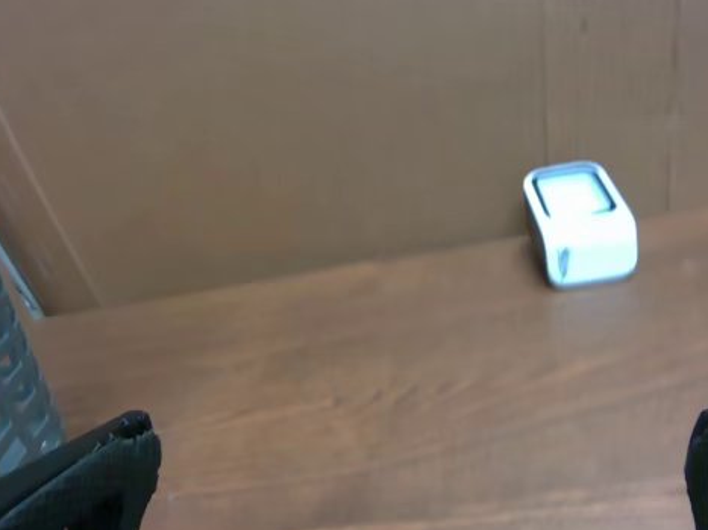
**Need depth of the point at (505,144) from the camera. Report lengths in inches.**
22.6 in

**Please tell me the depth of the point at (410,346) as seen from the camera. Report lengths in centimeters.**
46.1 cm

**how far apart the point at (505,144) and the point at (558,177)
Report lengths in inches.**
3.1 in

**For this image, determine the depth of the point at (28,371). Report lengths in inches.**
14.1 in

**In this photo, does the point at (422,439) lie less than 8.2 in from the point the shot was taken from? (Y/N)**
N

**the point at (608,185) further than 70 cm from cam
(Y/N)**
N

